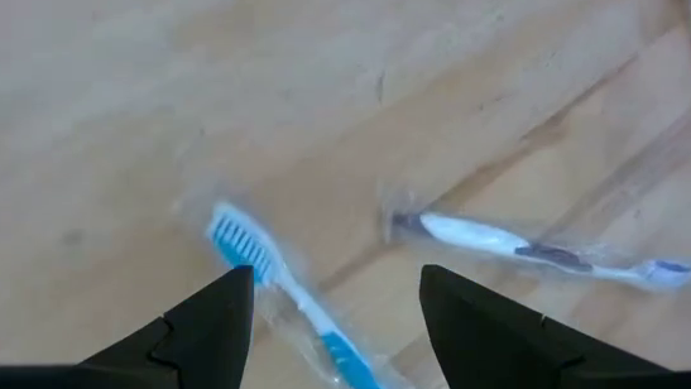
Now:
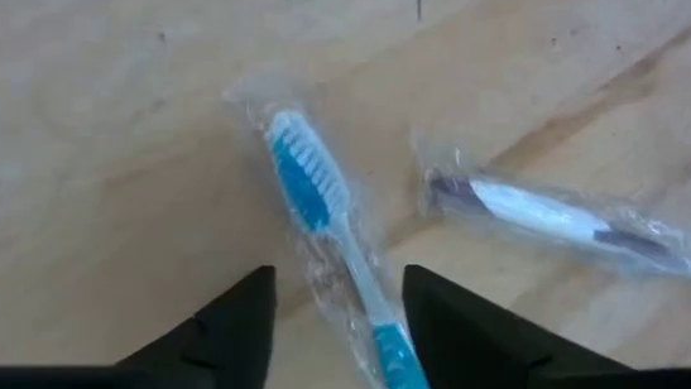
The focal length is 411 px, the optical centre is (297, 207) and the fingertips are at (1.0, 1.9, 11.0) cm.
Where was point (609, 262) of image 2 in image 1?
[531, 270]
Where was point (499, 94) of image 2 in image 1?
[442, 150]
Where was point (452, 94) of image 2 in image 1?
[406, 153]
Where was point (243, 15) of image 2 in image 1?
[253, 111]
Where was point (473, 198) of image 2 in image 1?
[422, 230]
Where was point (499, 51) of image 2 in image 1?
[441, 118]
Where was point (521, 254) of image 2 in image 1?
[461, 266]
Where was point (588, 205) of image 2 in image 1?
[513, 228]
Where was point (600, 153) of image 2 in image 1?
[523, 187]
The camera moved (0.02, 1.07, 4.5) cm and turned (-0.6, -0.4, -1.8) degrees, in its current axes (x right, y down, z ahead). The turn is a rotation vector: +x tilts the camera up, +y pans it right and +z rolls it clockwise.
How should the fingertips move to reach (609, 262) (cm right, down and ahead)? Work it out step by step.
Same point in image 1: (531, 270)
Lens distortion: small
With the camera's turn undone = (531, 270) rotated by (0.6, 0.4, 1.8) degrees = (532, 273)
Parallax in x = 532 - 609 = -77 px
Pixels from centre = 532 - 297 = 235 px
Depth = (focal length * move right - pixels from centre * move ahead) / parallax = (411 * 0.02 - 235 * 4.5) / (-77) = (8.22 - 1057.5) / (-77) = -1049.28 / (-77) = 13.6 cm
Right of the camera: about 10.5 cm
Down from the camera: about 1.8 cm
Offset = (right, down, depth) - fingertips = (10.5, 1.8, 13.6) - (1.0, 1.9, 11.0) = (9.5, -0.1, 2.6) cm
Would the fingertips close on that exact spot? no
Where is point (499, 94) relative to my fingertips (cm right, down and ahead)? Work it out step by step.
Same point in image 1: (442, 150)
Lens distortion: small
With the camera's turn undone = (442, 150) rotated by (0.6, 0.4, 1.8) degrees = (447, 150)
Parallax in y = 150 - 94 = 56 px
Pixels from centre = 150 - 207 = -57 px
Depth = (focal length * move down - pixels from centre * move ahead) / parallax = (411 * 1.07 - (-57) * 4.5) / 56 = (439.77 - (-256.5)) / 56 = 696.27 / 56 = 12.4 cm
Right of the camera = (x - centre x) * depth / focal length = (499 - 297) * 12.4 / 411 = 6.1 cm
Down from the camera = (y - centre y) * depth / focal length = (94 - 207) * 12.4 / 411 = -3.4 cm
Offset = (right, down, depth) - fingertips = (6.1, -3.4, 12.4) - (1.0, 1.9, 11.0) = (5.1, -5.3, 1.4) cm
Would the fingertips close on that exact spot? no
